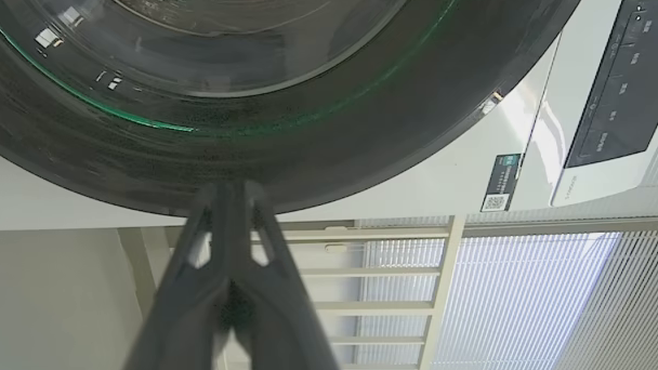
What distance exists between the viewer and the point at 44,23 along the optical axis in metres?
0.37

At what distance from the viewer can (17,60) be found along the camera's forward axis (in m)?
0.36

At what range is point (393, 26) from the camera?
399mm

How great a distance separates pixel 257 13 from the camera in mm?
414

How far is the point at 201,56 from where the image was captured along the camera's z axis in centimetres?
42.0

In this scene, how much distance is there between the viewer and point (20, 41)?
1.168 ft

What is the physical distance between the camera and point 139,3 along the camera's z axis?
39.6 cm
